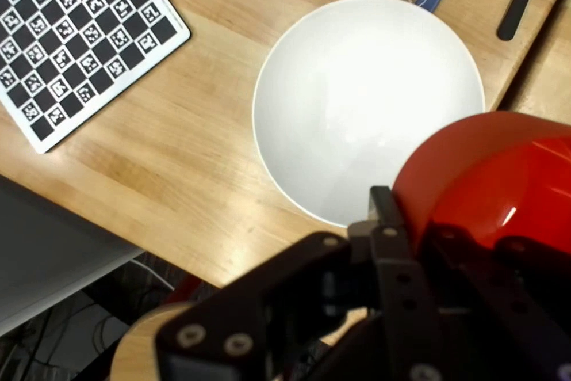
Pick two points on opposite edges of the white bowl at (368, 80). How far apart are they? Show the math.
Physical size: about 17.5 cm
Edges: (270, 175), (440, 20)
Size in the image = sqrt((440 - 270)^2 + (175 - 20)^2) = 230 px
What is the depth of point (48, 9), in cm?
40.6
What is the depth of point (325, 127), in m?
0.383
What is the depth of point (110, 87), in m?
0.410
